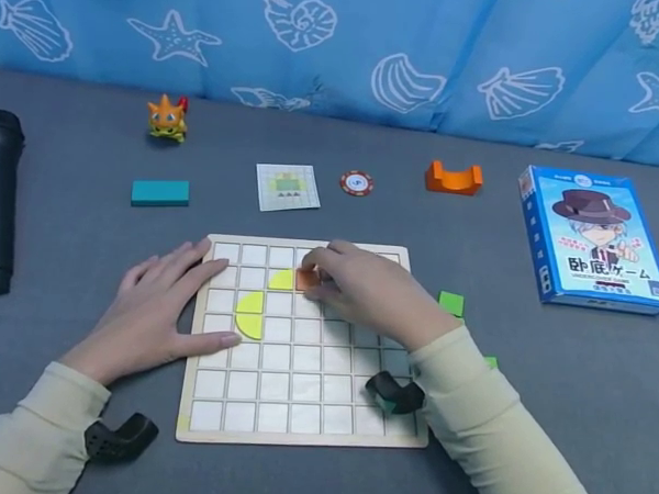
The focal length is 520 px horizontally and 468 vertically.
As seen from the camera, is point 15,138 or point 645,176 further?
point 645,176

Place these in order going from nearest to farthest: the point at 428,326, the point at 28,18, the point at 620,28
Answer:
the point at 428,326
the point at 620,28
the point at 28,18

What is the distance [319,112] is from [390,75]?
12.3 cm

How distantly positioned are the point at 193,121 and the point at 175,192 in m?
0.139

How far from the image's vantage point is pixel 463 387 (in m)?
0.416

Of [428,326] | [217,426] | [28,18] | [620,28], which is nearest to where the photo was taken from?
[428,326]

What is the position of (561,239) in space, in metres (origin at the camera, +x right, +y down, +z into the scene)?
(0.259, -0.010, 0.593)

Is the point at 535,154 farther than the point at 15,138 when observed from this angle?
Yes

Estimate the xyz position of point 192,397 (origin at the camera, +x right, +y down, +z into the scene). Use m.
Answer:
(-0.123, 0.149, 0.484)

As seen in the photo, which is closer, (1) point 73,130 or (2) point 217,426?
(2) point 217,426

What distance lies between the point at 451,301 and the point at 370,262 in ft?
0.454

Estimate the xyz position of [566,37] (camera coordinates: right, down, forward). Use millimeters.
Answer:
(259, -254, 552)

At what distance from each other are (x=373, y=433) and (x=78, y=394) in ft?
0.831

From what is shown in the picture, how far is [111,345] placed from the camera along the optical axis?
0.441m

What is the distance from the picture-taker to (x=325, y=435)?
487 mm

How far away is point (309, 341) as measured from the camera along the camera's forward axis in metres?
0.525

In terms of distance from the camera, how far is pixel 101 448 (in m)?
0.428

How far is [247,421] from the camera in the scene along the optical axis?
1.582ft

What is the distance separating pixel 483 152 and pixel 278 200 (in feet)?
0.943

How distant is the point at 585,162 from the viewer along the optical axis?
0.696 metres

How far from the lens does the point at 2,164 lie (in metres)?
0.556

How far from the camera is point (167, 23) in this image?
0.561 m

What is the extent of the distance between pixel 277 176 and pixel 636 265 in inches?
16.37
